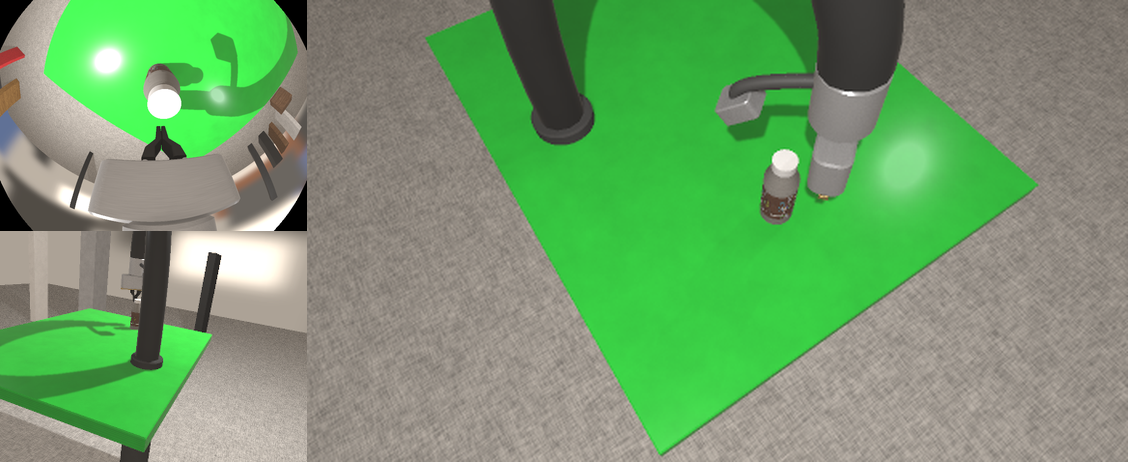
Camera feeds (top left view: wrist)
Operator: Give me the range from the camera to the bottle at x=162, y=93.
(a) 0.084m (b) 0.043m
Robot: a
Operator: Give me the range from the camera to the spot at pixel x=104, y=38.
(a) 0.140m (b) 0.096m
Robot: a
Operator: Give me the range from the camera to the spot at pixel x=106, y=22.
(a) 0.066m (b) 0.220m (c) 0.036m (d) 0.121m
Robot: d
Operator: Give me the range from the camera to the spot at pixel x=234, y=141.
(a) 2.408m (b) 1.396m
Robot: b
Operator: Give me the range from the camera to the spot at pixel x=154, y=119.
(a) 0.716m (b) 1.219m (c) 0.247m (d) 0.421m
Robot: c
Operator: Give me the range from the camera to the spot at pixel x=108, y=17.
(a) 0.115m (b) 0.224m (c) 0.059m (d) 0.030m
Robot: a
